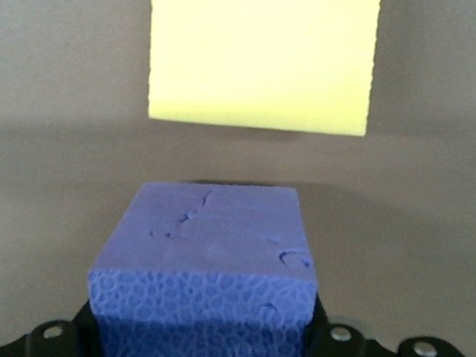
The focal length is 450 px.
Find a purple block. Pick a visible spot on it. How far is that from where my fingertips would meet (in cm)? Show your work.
Where the fingertips would meet: pixel (210, 304), depth ≈ 16.4 cm
Purple block: pixel (202, 280), depth ≈ 11.5 cm
Ahead = object depth - fingertip depth = 11.5 - 16.4 = -4.9 cm
Right of the fingertips ≈ 0.1 cm
Down from the fingertips ≈ -2.5 cm
Distance = √(ahead² + right² + down²) = √((-4.9)² + 0.1² + (-2.5)²) = 5.5 cm
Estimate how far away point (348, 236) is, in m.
0.20
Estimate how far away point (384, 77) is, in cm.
18.2
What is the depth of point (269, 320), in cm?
11.7
